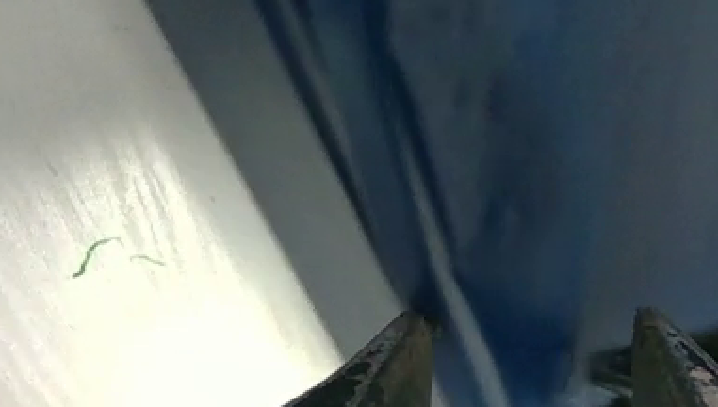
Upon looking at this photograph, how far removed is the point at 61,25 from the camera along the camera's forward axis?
0.503 ft

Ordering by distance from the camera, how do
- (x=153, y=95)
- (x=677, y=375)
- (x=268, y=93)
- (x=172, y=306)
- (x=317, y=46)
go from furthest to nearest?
(x=172, y=306), (x=153, y=95), (x=268, y=93), (x=317, y=46), (x=677, y=375)

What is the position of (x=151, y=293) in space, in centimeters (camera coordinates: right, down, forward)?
(-4.2, 1.9, 18.4)

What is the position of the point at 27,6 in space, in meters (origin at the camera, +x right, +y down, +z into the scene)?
(-0.053, -0.032, 0.149)

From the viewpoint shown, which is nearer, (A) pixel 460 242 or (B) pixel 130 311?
(A) pixel 460 242

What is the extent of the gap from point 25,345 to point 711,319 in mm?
166

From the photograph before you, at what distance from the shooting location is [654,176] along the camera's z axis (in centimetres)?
16.9

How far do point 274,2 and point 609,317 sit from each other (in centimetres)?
10.5

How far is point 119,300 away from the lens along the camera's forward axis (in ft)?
0.592

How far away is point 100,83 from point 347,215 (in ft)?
0.170

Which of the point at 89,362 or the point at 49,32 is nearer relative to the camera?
the point at 49,32

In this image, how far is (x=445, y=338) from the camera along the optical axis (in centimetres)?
15.2

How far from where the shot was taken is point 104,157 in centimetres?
16.7

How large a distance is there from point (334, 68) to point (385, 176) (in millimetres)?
20

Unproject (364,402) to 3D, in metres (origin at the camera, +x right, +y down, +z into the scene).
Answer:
(0.001, 0.023, 0.097)

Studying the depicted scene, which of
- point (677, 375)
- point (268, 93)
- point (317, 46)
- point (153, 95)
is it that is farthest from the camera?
point (153, 95)

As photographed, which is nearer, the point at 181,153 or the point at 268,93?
the point at 268,93

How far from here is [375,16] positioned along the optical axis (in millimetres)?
111

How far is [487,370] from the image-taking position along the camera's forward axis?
0.157 meters

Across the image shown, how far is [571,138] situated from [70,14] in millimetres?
90

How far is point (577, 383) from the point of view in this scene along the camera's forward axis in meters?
0.180

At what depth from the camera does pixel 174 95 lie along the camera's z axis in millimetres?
170

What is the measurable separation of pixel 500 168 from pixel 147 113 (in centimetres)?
7.1
